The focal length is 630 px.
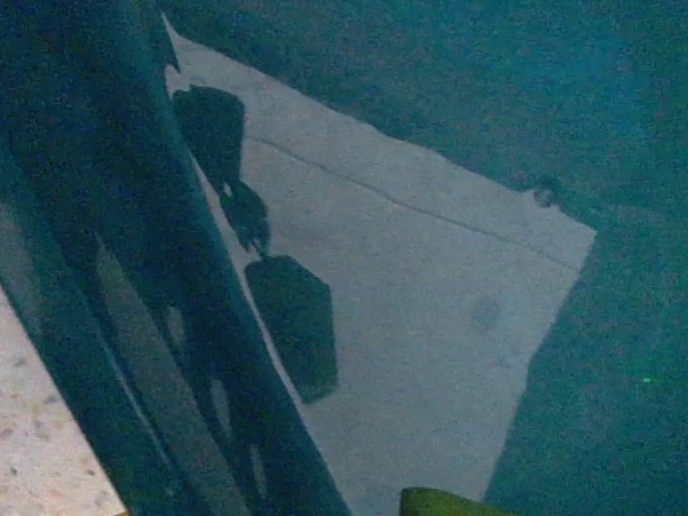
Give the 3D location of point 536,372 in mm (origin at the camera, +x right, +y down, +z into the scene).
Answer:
(42, 25, 136)

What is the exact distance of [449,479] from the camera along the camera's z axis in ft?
0.440

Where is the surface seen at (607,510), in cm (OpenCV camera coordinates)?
(6.2, 5.9, 14.6)

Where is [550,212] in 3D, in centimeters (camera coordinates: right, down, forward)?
(4.3, -0.9, 13.2)

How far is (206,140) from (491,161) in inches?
2.20

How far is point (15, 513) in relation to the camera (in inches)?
4.46

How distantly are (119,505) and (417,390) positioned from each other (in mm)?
64

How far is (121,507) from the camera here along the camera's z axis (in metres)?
0.119

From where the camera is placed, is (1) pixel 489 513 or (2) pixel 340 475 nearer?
(1) pixel 489 513

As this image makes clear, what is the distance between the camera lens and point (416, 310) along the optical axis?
0.127m

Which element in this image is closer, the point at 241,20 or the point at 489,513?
the point at 489,513

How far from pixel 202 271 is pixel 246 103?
3.1 cm

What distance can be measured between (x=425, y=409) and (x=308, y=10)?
0.265 ft

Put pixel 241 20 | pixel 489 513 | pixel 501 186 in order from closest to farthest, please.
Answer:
1. pixel 489 513
2. pixel 241 20
3. pixel 501 186

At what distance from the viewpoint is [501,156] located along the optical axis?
0.415ft

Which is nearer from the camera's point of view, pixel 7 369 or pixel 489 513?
pixel 489 513

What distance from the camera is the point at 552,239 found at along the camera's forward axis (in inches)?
5.24

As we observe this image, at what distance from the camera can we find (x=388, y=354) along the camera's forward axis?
0.414 ft

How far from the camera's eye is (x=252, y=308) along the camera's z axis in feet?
0.381

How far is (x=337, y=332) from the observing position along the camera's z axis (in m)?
0.122

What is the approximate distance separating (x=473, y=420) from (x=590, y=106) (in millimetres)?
69

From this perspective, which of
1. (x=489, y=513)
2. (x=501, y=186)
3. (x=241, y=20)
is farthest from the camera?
(x=501, y=186)

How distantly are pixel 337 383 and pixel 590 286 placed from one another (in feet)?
0.195
